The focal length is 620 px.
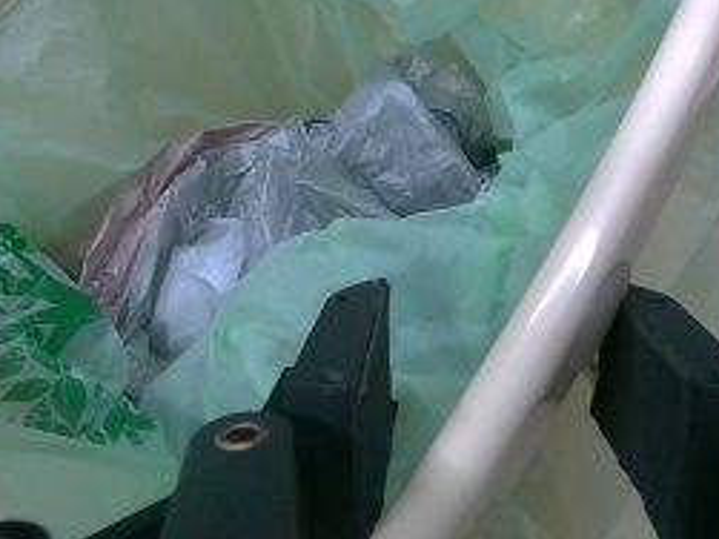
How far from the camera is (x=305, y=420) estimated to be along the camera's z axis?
0.071 m

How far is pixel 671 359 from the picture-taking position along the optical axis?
0.223 feet

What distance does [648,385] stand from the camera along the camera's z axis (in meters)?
0.072

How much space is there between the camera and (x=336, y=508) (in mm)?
71

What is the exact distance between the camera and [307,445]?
0.071m

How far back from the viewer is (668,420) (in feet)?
0.223

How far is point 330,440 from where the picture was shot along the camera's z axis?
7.1cm

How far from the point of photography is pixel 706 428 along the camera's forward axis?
63 millimetres

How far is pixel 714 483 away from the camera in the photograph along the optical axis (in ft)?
0.213
